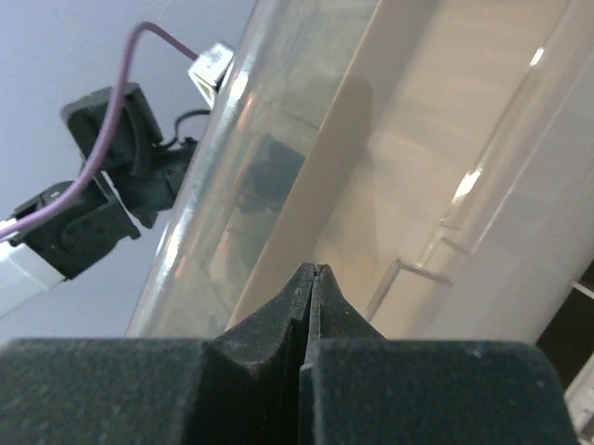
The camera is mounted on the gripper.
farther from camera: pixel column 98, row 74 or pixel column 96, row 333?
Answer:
Pixel column 96, row 333
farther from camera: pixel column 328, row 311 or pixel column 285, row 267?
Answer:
Pixel column 285, row 267
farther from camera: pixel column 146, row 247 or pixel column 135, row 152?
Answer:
Pixel column 146, row 247
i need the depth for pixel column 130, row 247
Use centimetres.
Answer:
Around 73.4 centimetres
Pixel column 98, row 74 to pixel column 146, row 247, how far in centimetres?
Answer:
Around 30.9 centimetres
